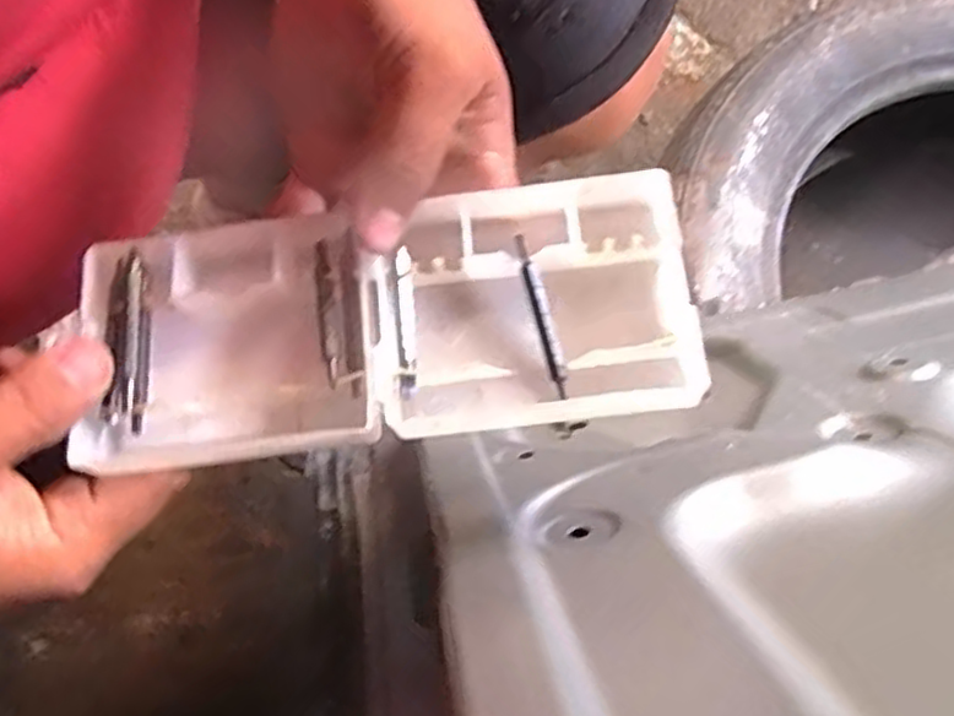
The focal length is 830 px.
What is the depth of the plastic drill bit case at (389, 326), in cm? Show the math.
Edge pixels: (68, 435), (706, 358)
Physical size ≈ 23.4 cm
Size in pixels = sqrt((706 - 68)^2 + (435 - 358)^2) = 643 px
Depth = focal length * physical size / size in pixels = 830 * 23.4 / 643 = 30.2 cm
